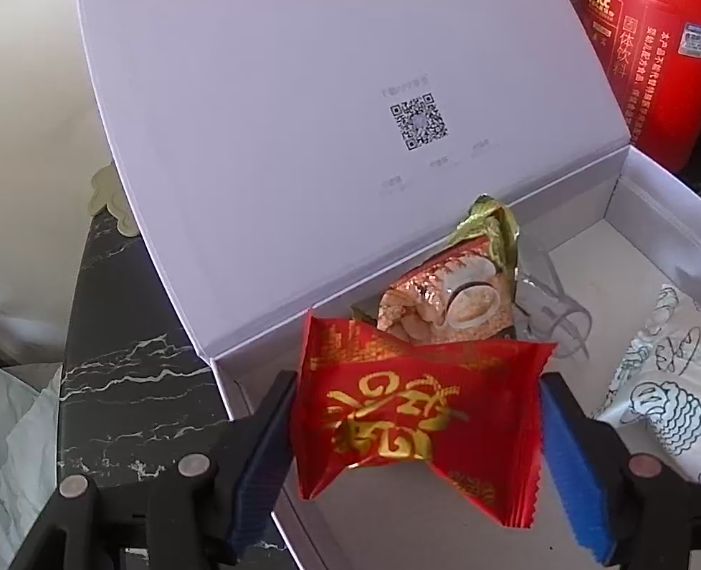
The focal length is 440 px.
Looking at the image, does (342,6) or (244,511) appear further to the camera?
(342,6)

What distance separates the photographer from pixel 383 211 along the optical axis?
0.525 ft

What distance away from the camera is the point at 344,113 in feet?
0.508

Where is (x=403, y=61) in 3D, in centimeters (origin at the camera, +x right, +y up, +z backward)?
(1.8, 8.8, -15.7)

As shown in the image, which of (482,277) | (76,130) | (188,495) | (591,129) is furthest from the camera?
(76,130)

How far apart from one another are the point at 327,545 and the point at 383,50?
7.46 inches

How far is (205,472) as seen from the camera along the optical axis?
76 mm

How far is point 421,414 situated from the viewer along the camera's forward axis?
0.307ft

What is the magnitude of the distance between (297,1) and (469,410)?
0.521 ft

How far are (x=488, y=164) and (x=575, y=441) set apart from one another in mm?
120

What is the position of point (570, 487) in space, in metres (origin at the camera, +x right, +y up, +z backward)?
(0.044, -0.043, -0.076)

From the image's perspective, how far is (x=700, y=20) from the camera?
14.0 centimetres

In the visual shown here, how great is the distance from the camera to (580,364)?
0.181 metres

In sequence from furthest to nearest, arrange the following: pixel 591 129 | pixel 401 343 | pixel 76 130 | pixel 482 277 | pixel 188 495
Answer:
pixel 76 130
pixel 591 129
pixel 482 277
pixel 401 343
pixel 188 495

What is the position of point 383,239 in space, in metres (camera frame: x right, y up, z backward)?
(0.012, 0.017, -0.161)

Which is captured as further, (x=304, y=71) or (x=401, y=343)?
(x=304, y=71)

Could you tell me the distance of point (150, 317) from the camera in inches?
9.63

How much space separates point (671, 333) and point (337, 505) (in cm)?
15.6

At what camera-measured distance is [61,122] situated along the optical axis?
0.355 metres

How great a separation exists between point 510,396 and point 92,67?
0.185 metres

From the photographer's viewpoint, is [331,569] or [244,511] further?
[331,569]

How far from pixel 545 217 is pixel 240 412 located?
0.519 feet

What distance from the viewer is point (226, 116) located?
0.485 ft
